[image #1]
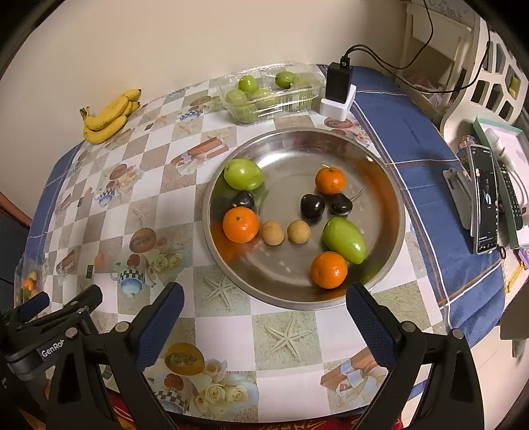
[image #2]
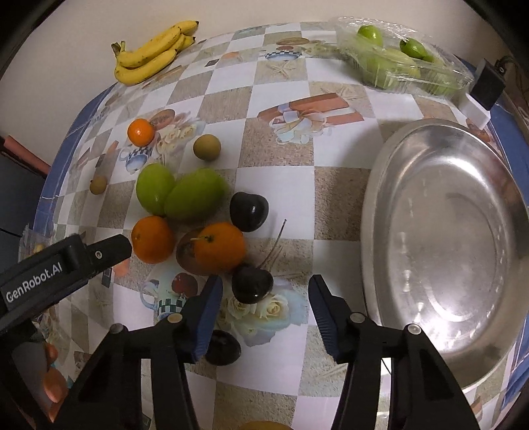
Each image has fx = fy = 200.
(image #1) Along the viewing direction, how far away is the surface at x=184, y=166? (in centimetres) Roughly 30.1 cm from the viewpoint.
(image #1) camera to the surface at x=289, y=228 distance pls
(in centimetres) The depth is 21.7 cm.
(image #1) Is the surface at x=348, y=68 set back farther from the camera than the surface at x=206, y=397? yes
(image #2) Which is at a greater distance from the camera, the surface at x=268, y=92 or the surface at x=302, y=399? I think the surface at x=268, y=92.
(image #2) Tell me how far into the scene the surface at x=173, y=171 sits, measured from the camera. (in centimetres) The surface at x=173, y=171 sits about 19.0 cm away.
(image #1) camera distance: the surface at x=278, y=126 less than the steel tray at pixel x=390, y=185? no
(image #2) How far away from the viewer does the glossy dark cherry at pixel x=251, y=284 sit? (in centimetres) Close to 12.5 cm.
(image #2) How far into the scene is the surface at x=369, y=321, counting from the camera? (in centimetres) Maybe 7.2 cm.
